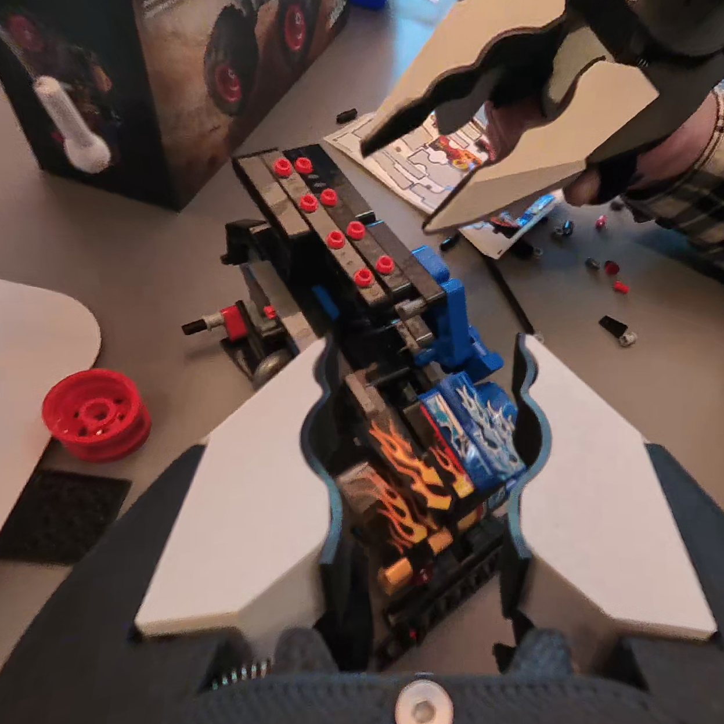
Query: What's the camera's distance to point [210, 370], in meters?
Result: approximately 0.225 m
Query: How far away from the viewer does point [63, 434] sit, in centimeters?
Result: approximately 18.3 cm
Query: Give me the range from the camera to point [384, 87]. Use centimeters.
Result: approximately 37.3 cm
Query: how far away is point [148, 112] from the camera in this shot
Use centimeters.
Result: approximately 22.8 cm
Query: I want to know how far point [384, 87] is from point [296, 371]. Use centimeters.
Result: approximately 33.4 cm
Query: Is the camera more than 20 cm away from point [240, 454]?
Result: no
